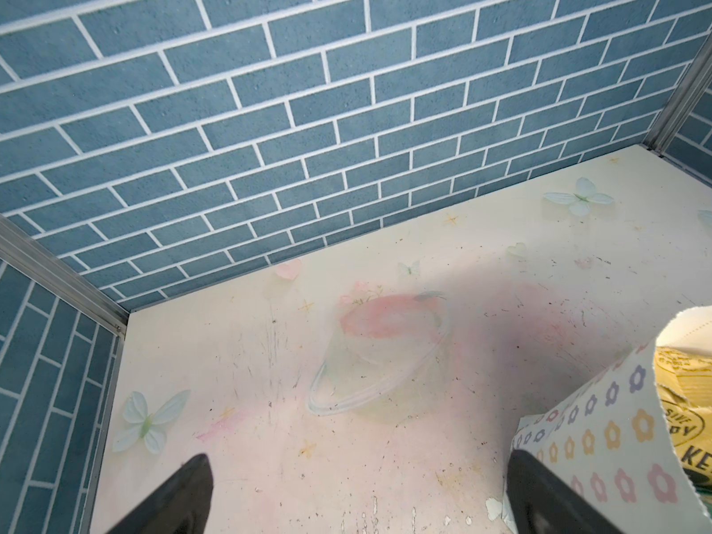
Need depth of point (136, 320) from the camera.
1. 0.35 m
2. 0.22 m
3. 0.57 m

3

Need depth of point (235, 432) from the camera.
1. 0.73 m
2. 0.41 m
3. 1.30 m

2

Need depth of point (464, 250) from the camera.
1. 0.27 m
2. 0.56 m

2

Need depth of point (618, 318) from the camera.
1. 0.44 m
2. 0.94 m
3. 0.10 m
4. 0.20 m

1

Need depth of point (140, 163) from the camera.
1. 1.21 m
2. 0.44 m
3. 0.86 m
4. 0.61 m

2

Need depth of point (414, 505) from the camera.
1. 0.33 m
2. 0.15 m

1

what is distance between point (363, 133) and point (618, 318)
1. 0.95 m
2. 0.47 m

2

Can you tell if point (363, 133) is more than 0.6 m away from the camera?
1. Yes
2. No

2

